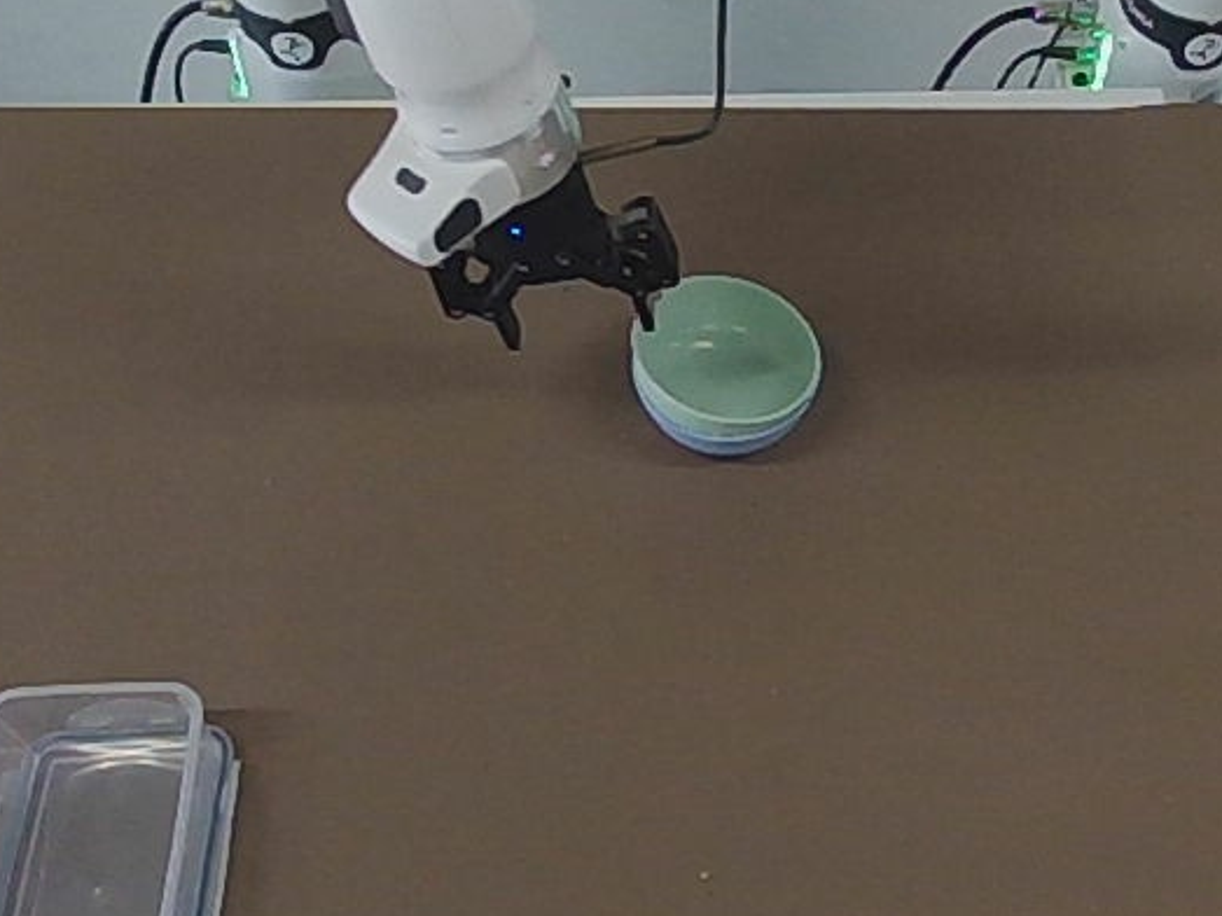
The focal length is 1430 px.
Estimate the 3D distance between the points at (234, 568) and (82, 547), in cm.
10.8
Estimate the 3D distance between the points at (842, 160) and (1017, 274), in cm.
18.3
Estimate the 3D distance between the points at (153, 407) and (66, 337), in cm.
10.4
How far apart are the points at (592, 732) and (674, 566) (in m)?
0.129
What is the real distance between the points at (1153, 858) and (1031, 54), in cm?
85.1
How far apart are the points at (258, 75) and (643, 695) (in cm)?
74.9
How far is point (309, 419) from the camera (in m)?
1.052
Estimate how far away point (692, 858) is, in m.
0.873
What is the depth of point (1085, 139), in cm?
124.2
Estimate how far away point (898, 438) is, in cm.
105.2
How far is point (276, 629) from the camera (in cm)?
95.4
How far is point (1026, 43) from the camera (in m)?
1.456
